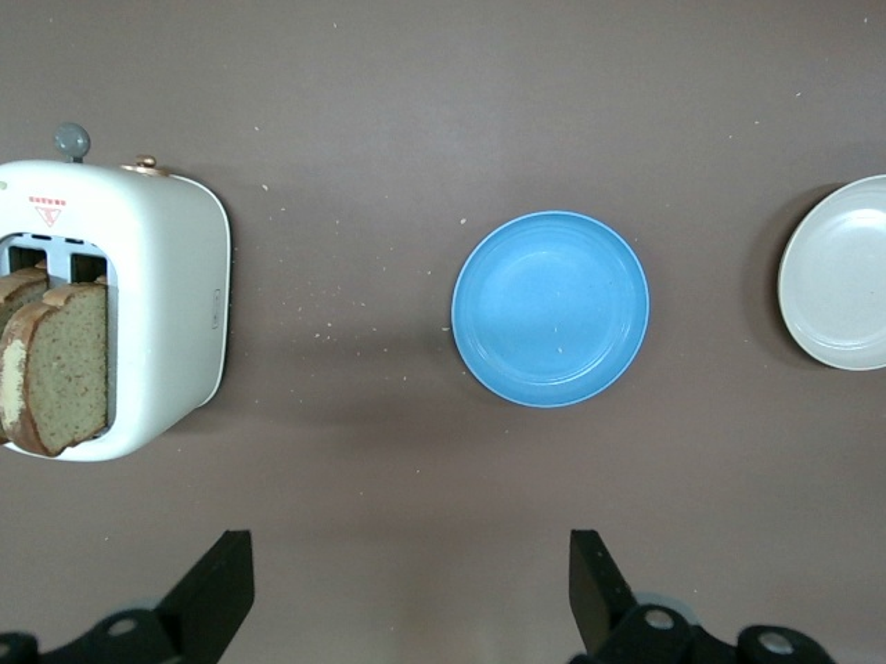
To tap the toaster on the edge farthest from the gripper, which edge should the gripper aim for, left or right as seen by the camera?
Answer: Left
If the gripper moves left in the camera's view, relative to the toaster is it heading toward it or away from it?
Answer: Toward it
